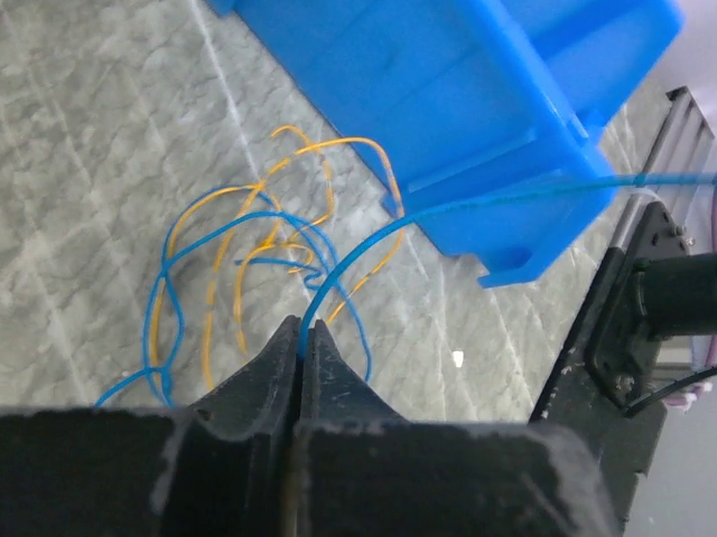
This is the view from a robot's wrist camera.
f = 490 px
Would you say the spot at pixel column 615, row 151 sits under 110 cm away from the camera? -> Yes
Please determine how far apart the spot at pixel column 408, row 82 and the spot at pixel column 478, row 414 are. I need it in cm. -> 19.4 cm
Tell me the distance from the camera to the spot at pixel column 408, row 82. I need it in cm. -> 20.9 cm
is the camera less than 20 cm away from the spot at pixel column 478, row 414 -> No
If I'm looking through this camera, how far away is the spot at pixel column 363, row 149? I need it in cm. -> 25.8 cm
